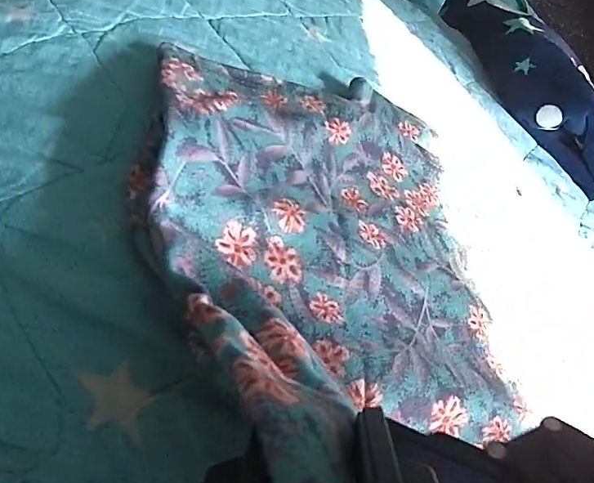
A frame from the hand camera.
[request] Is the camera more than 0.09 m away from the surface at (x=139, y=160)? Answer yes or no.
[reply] Yes
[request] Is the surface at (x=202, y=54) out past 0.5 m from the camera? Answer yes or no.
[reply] No
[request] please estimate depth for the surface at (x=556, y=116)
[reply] About 0.49 m
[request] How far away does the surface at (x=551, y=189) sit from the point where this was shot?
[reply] About 0.49 m
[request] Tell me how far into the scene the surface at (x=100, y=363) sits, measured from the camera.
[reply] About 0.16 m
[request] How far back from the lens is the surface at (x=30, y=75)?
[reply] About 0.21 m
